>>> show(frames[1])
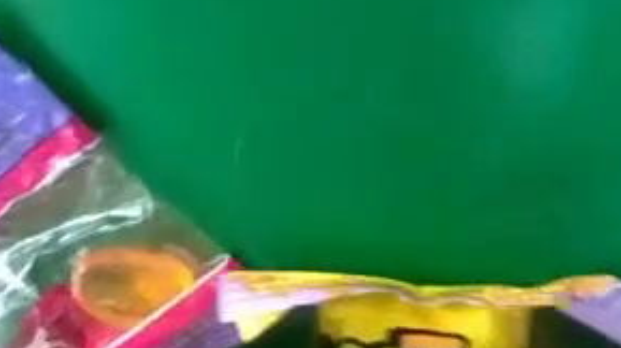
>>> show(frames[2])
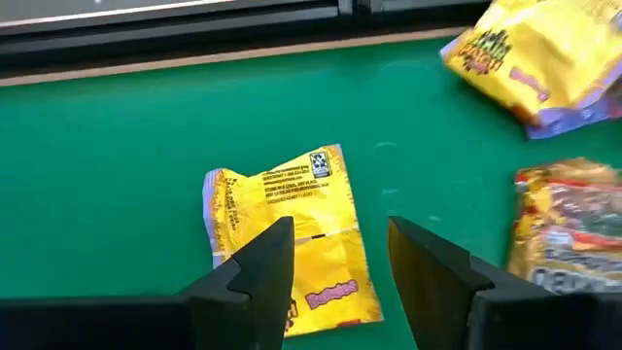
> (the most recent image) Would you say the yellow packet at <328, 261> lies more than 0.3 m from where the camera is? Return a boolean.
false
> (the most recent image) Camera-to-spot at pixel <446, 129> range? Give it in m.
0.172
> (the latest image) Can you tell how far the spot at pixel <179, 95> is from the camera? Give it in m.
0.187
